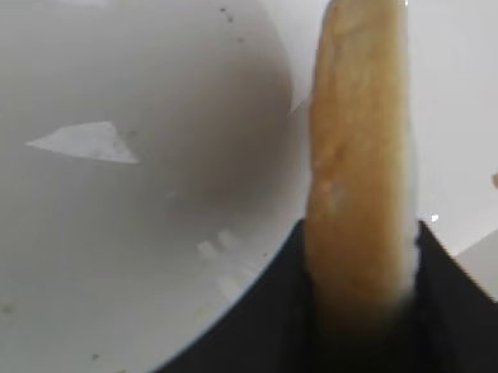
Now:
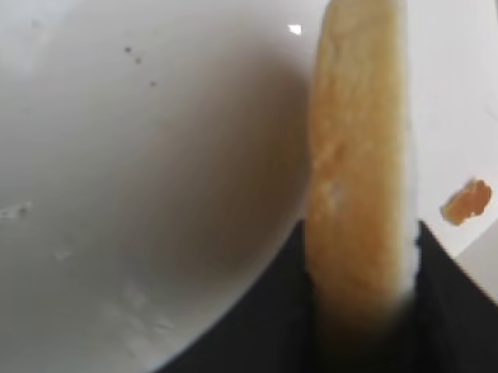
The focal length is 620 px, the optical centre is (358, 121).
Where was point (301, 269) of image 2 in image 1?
on the gripper
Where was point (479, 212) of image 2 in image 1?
out of view
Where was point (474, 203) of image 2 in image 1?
out of view
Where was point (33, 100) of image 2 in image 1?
[145, 43]
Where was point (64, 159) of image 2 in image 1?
[165, 93]
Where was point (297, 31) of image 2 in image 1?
hidden
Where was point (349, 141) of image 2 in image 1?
moved
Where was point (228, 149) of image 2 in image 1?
[298, 99]
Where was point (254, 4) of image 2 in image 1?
out of view
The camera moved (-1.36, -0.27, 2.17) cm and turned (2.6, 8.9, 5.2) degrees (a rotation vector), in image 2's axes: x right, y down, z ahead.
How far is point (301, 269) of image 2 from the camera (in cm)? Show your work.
In image 1: it moves with the camera, so can't triangulate
Estimated depth ≈ 9.5 cm
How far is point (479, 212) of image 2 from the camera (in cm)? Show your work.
In image 1: out of view, so can't triangulate
Estimated depth ≈ 24.8 cm
